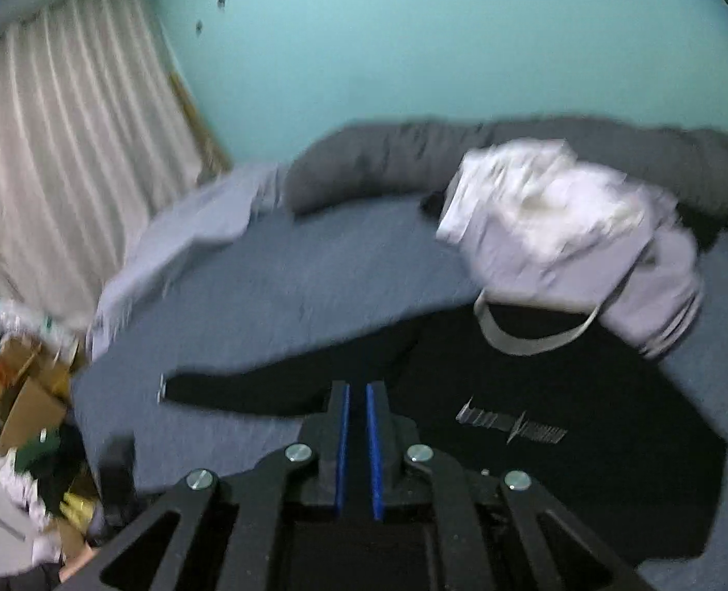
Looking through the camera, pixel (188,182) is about 1.62 metres away.
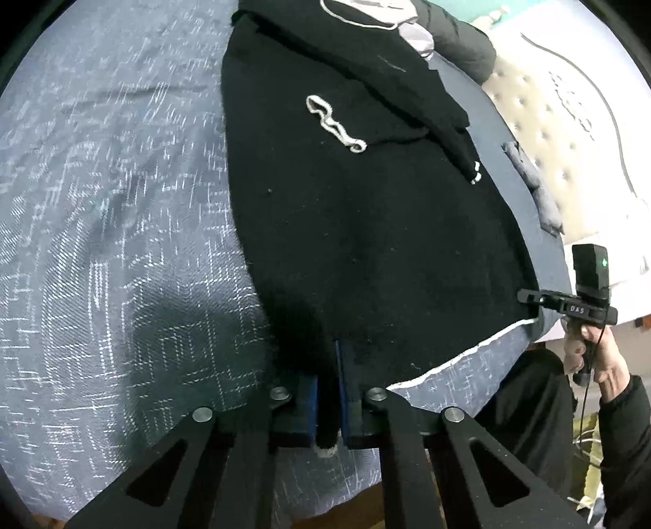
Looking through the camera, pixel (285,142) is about 0.15 metres away.
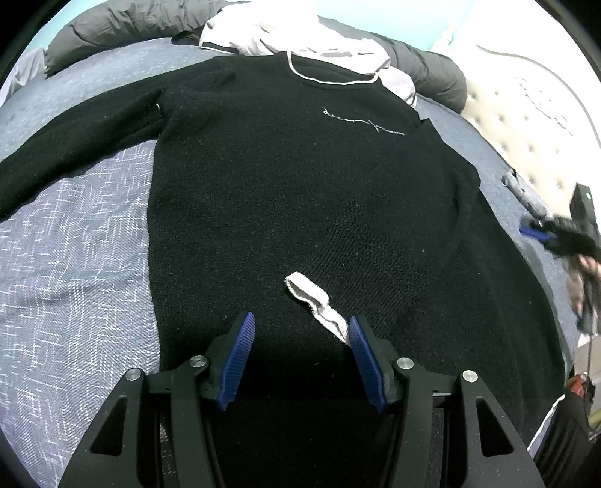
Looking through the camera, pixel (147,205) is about 0.12 metres away.
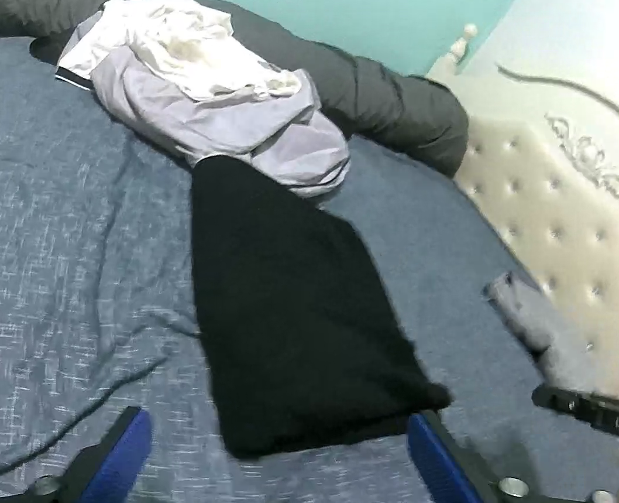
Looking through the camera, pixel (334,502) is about 0.23 metres away.
